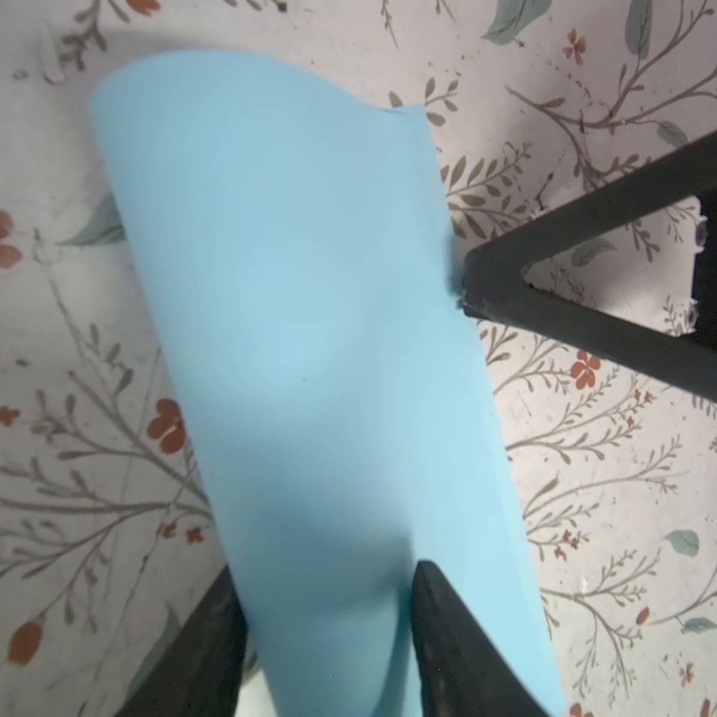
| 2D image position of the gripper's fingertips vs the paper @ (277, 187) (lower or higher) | Lower |
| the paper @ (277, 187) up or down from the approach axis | Up |
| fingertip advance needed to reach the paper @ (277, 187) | 1.6 inches |
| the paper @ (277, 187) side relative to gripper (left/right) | Left |
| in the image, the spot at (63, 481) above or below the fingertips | Above |
